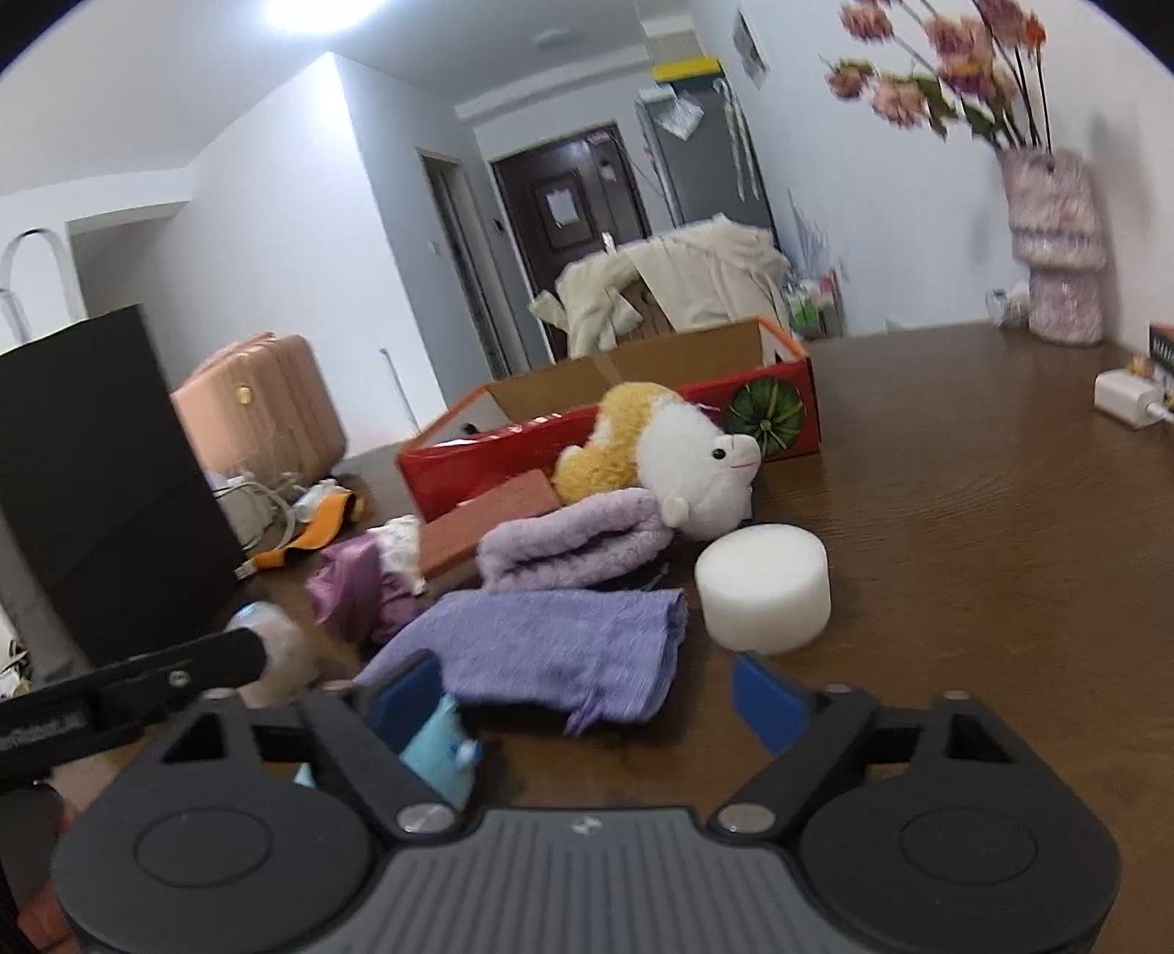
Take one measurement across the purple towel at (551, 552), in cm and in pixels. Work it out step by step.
True span ≈ 9.5 cm
Edge pixels: (481, 574), (661, 519)
Apparent span = √((661 - 481)² + (574 - 519)²) = 188 px
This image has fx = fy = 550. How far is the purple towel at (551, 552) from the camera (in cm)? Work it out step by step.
Depth = focal length × true span / apparent span = 550 × 9.5 / 188 = 27.8 cm
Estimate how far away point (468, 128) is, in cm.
370.3
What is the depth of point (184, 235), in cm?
245.7
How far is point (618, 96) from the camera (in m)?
3.49
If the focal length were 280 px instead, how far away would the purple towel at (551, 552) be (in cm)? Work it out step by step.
Depth = focal length × true span / apparent span = 280 × 9.5 / 188 = 14.1 cm
